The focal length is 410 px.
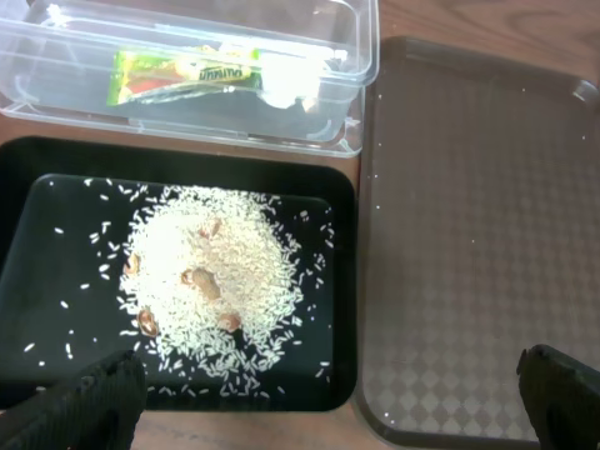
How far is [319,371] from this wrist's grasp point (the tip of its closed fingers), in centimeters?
22.8

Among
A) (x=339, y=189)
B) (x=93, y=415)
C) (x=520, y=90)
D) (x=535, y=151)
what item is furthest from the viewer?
(x=520, y=90)

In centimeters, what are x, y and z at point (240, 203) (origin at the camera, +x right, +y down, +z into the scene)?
(-5.0, -1.9, 35.5)

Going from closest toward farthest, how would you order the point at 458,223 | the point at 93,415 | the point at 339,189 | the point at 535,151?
the point at 93,415 → the point at 339,189 → the point at 458,223 → the point at 535,151

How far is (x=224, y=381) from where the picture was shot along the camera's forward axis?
0.299 m

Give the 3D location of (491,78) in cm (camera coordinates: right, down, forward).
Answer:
(22.3, -17.1, 45.5)

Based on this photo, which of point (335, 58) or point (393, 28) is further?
point (393, 28)

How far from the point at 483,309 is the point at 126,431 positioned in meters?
0.323

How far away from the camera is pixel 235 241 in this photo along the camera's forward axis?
33.6cm

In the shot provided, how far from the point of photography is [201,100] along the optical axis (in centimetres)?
34.7

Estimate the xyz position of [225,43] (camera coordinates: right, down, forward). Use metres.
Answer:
(-0.075, -0.185, 0.418)

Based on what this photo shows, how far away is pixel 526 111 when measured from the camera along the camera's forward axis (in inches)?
17.39

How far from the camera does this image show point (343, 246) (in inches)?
13.62

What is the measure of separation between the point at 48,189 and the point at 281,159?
193mm

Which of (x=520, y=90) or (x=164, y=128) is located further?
(x=520, y=90)

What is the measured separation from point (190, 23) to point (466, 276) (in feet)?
1.226

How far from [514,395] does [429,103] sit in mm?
294

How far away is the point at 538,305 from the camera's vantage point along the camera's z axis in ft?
1.151

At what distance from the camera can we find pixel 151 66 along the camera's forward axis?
30.8 cm

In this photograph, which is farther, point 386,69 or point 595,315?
point 386,69

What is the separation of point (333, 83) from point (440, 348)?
8.97 inches

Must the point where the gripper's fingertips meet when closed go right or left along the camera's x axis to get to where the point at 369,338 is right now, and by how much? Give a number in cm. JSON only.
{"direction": "right", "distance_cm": 5.0}

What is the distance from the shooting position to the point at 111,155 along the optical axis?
33.1 cm

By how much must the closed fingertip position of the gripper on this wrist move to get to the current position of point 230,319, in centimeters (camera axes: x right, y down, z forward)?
(-5.8, 3.8, 21.9)

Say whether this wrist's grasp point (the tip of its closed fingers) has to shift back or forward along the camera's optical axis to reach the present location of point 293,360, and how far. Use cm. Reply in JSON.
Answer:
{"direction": "forward", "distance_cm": 21.5}

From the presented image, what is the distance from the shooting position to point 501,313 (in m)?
0.344

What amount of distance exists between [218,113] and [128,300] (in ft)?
0.562
